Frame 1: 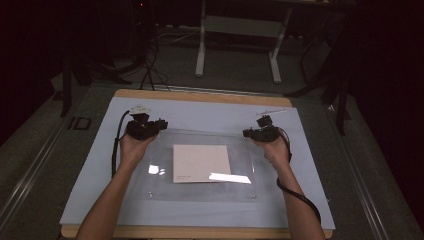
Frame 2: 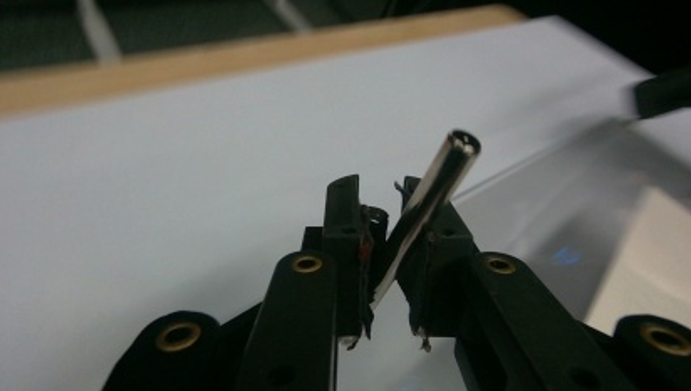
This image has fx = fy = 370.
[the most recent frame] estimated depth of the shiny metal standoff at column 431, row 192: 7.3 centimeters
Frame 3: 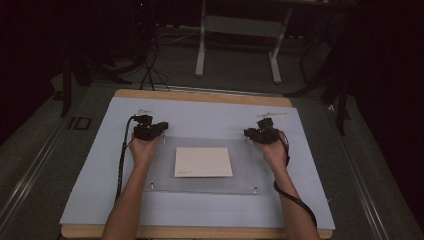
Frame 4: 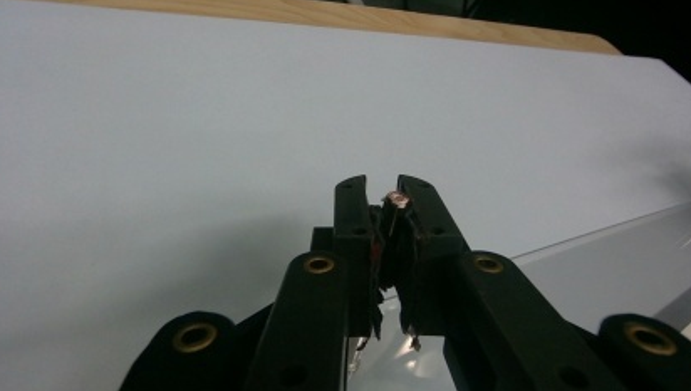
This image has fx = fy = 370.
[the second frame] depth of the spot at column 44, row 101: 24.4 centimeters
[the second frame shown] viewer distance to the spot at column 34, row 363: 14.3 centimeters
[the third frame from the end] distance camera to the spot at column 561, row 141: 32.9 centimeters
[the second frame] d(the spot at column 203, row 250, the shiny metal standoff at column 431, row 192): 15.0 centimeters
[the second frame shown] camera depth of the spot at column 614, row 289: 23.0 centimeters
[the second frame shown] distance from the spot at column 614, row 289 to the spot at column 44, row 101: 39.5 centimeters
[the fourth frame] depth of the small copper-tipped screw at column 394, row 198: 9.7 centimeters
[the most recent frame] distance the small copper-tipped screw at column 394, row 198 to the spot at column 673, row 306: 20.4 centimeters
